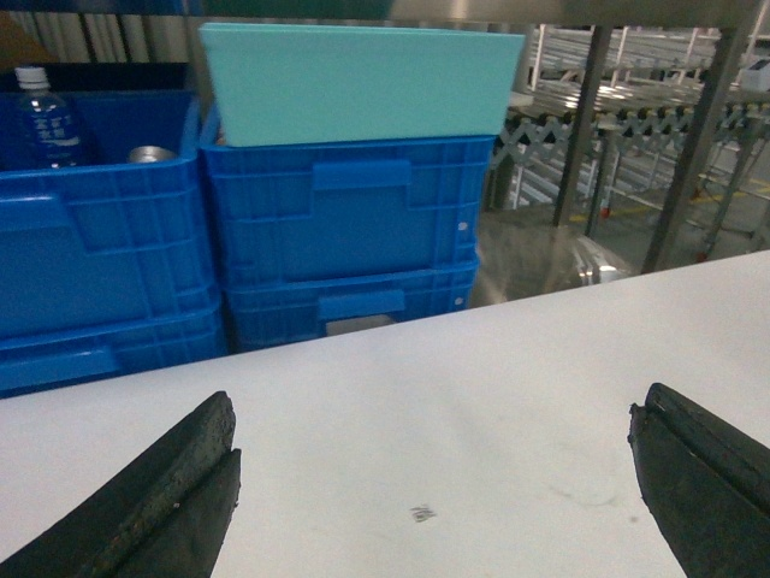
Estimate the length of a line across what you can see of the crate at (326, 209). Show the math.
Physical span: about 30.0 cm
Edge pixels: (215, 197), (474, 225)
Span in pixels = sqrt((474 - 215)^2 + (225 - 197)^2) = 261 px
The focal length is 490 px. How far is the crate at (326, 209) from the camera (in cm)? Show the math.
Distance from the camera = focal length * physical span / span in pixels = 490 * 30.0 / 261 = 56.3 cm
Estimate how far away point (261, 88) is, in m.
0.444
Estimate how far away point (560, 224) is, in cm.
149.6
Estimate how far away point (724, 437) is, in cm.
8.0
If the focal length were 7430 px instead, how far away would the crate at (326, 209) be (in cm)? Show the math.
Distance from the camera = focal length * physical span / span in pixels = 7430 * 30.0 / 261 = 854.0 cm
